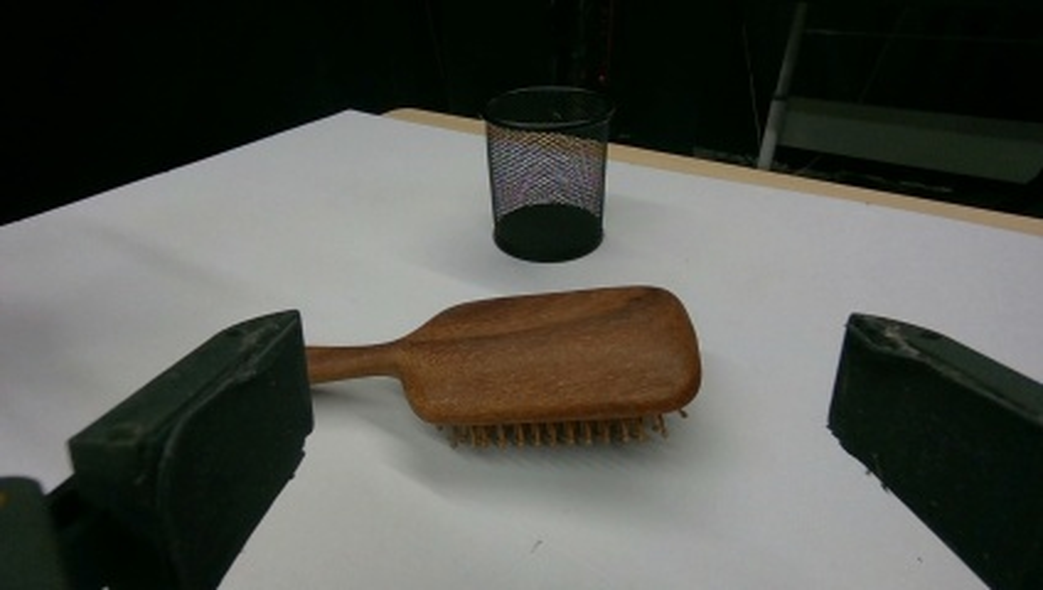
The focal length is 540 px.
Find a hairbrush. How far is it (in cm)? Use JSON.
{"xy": [549, 367], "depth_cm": 22.1}
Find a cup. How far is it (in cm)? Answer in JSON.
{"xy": [552, 222], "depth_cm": 35.9}
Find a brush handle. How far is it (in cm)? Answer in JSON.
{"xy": [338, 362], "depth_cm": 25.4}
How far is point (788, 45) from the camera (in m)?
1.412
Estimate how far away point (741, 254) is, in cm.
37.5
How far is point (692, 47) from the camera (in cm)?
156.7
